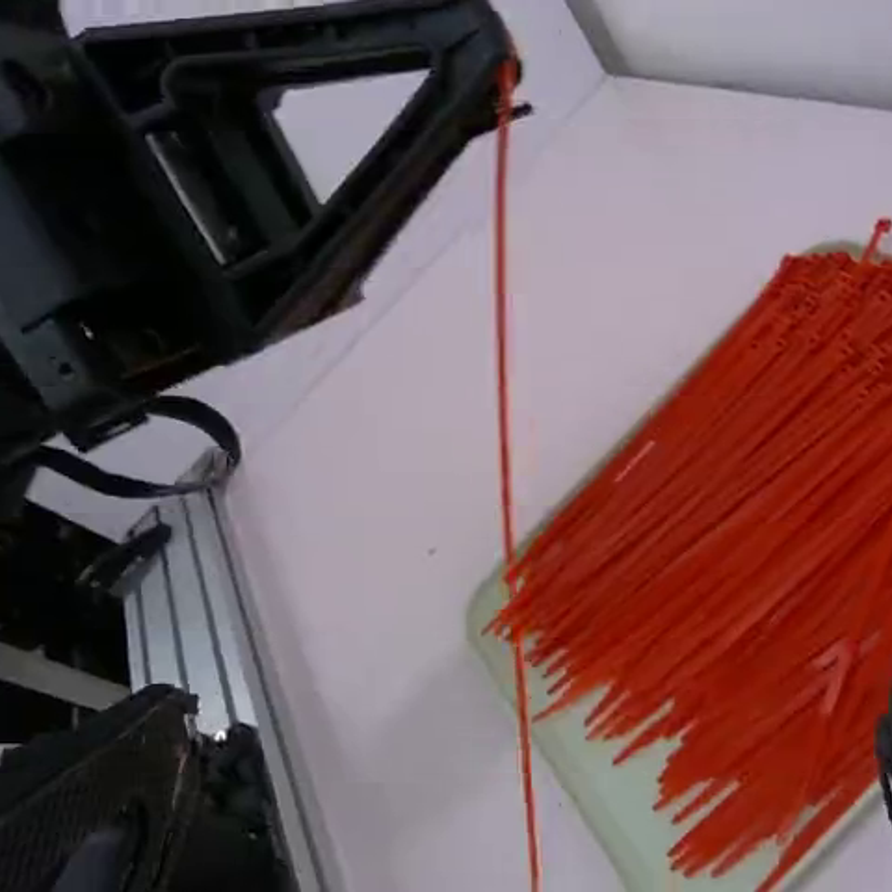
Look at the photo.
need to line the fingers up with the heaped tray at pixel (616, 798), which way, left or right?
Right for the heaped tray at pixel (616, 798).
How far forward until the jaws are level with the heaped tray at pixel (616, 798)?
About 199 millimetres, forward only.
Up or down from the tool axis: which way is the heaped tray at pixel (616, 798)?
Move down.
